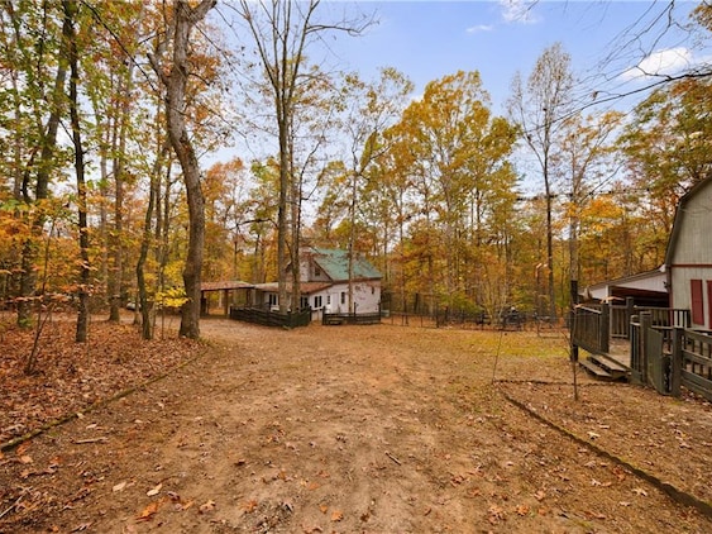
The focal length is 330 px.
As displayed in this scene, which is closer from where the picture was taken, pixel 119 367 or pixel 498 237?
pixel 119 367

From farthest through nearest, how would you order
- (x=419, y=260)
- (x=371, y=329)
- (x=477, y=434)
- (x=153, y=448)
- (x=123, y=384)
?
(x=419, y=260)
(x=371, y=329)
(x=123, y=384)
(x=477, y=434)
(x=153, y=448)

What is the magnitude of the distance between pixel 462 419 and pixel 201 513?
141 inches

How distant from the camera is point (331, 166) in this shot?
19.7 meters

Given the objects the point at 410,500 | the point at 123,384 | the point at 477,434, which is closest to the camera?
the point at 410,500

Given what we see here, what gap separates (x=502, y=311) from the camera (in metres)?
18.8

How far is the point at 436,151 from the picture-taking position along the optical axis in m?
20.2

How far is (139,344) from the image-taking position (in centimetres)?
851

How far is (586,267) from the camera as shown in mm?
30163

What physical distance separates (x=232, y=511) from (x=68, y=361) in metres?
5.55

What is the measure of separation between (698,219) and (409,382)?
10631 mm

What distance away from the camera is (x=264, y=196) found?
2476 cm

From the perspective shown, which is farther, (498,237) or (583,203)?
(498,237)

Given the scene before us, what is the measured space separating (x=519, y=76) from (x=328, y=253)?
17.6 metres

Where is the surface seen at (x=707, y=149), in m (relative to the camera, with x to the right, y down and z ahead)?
(11.89, -3.96, 11.34)

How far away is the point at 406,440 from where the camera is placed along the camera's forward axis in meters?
4.09

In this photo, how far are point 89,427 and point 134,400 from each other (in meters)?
0.98

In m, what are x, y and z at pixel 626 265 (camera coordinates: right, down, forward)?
(20.82, -0.16, 25.69)

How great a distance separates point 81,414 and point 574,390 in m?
7.42

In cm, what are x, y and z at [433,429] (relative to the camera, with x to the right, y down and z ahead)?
(105, 220, 448)

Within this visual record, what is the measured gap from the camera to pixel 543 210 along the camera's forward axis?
74.5 ft

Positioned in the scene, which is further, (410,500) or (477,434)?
(477,434)

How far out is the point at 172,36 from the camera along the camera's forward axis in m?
10.3
